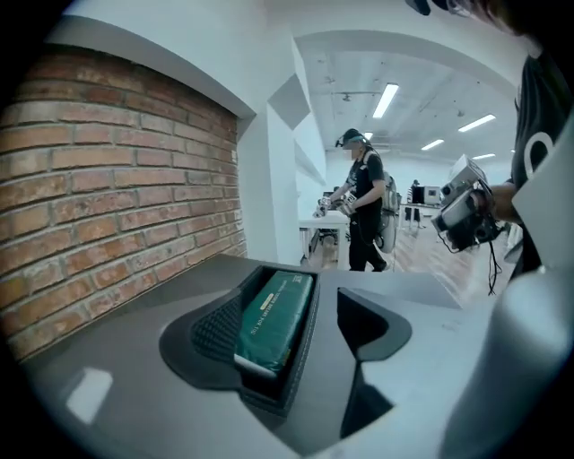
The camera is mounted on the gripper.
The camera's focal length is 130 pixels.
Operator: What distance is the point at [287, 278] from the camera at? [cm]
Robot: 21.8 centimeters.
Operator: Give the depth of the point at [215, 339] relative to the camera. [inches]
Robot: Roughly 2.1 inches from the viewpoint.
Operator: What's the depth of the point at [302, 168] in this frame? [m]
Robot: 1.956 meters, roughly.
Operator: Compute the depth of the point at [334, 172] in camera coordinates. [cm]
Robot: Looks like 440.4 centimeters.
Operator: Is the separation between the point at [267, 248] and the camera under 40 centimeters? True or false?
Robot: false
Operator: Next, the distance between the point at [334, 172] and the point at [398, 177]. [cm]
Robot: 215.6 centimeters
